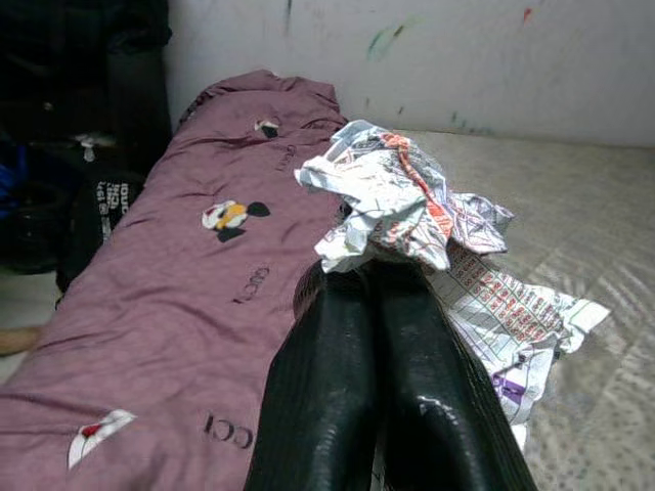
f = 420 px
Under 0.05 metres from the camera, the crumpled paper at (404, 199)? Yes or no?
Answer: no
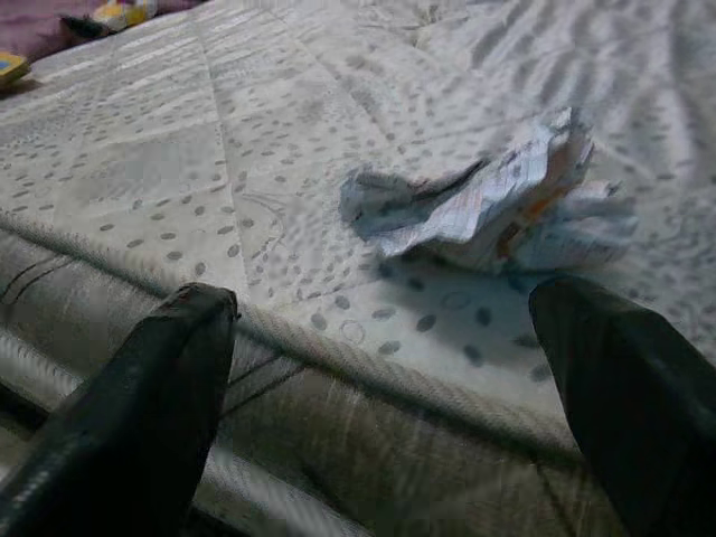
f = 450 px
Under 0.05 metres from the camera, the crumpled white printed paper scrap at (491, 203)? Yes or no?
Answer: no
